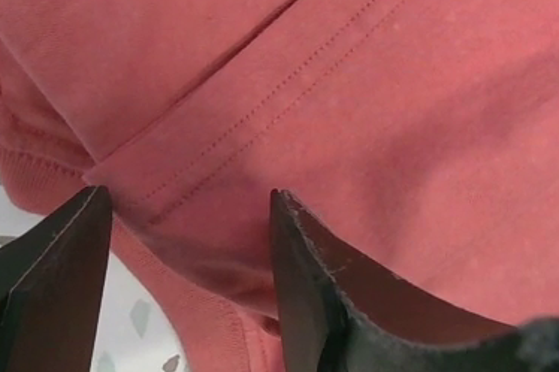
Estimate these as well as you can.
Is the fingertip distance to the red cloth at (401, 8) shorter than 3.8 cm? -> no
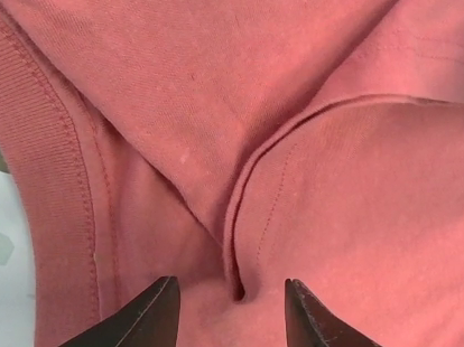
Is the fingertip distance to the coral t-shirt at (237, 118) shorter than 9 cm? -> yes
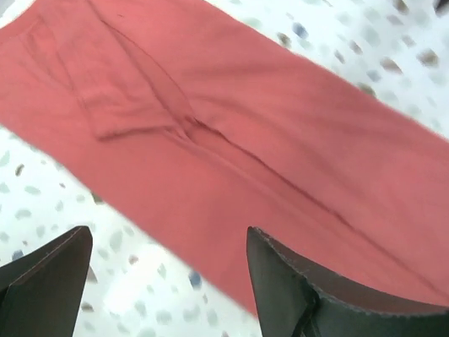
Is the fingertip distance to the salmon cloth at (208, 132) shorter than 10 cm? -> no
